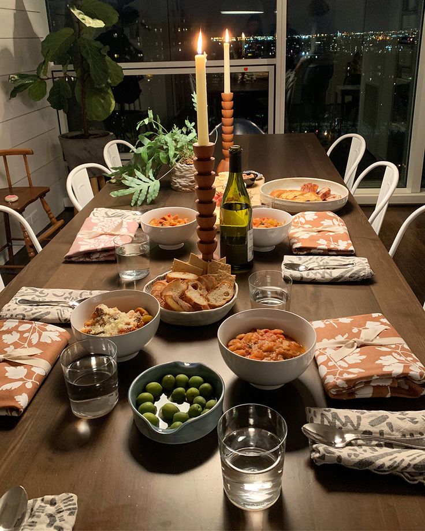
Quick check: width of the bowl of green olives near (176, 402), in feet? Leave out the unit. Answer: 0.4
Quick check: width of the green wine bottle, in feet? Leave out the unit. Answer: 0.2
Quick check: width of the white ceramic bowl near (267, 368), in feet? Leave out the unit. Answer: 0.5
Which measures more along its longest side: the green wine bottle or the lit candle near (201, 93)? Answer: green wine bottle
which of the white ceramic bowl near (267, 368) and the green wine bottle does the camera see from farther away Answer: green wine bottle
